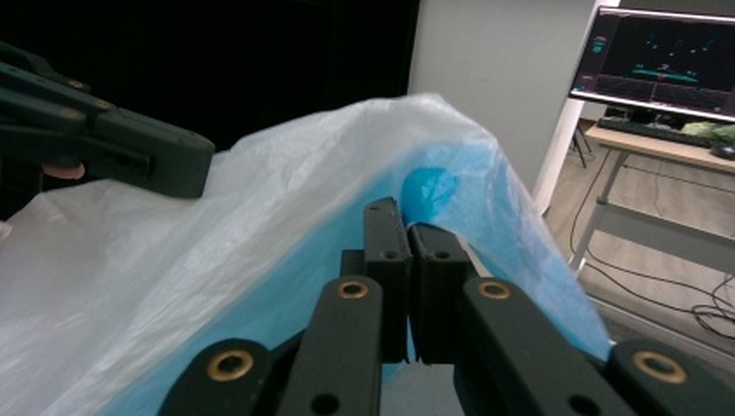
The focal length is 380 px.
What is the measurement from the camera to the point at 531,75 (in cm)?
160.0

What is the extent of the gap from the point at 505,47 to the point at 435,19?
0.340m

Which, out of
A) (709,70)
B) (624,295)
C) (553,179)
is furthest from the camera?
(553,179)

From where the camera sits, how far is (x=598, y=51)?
1499 mm

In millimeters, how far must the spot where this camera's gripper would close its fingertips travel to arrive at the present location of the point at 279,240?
42

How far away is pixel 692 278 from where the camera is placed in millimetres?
1925

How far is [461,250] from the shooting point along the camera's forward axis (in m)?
0.084

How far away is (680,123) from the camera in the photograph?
1480 millimetres

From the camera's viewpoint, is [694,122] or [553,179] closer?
[694,122]

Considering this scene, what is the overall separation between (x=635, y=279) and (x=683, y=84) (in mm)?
952

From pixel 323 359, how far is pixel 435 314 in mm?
34

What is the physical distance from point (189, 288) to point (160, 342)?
0.017 m

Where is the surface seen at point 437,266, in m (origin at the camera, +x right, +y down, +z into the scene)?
(0.015, 0.012, 0.078)

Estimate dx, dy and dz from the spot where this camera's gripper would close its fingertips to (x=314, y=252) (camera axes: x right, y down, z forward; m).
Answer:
(-0.027, 0.009, 0.021)

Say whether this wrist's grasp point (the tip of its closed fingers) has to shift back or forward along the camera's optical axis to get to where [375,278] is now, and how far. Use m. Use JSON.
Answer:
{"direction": "back", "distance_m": 0.034}

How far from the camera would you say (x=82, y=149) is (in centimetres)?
14.2

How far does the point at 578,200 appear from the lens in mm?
2729

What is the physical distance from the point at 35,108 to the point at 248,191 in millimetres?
82

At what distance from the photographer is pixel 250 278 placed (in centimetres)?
12.0

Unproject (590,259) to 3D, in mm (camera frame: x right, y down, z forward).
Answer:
(1195, 276, 2003)

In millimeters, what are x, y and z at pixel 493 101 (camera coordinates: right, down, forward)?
(575, -482, 1707)

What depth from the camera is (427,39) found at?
175.3 cm

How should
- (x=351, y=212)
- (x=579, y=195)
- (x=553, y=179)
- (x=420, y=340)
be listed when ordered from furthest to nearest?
(x=579, y=195)
(x=553, y=179)
(x=351, y=212)
(x=420, y=340)

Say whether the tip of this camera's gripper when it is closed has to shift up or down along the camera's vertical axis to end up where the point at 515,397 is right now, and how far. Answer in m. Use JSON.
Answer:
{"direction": "down", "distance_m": 0.019}

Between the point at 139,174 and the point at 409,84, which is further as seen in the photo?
the point at 409,84

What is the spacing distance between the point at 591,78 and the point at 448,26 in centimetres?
64.6

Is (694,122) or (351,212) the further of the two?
(694,122)
